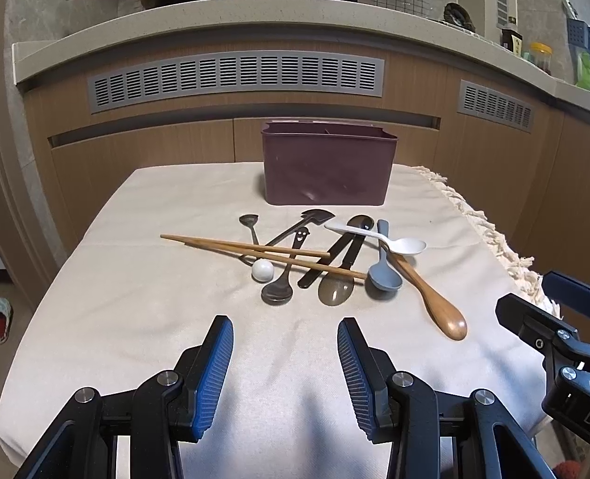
Q: What is the depth separation between the surface at (x=179, y=316) and the surface at (x=220, y=5), the farther of the two?
A: approximately 0.128 metres
Q: From the surface at (x=433, y=234), how far is the surface at (x=179, y=316)?
A: approximately 0.323 metres
Q: Quick one: depth of the surface at (x=211, y=362)?
A: approximately 0.084 metres
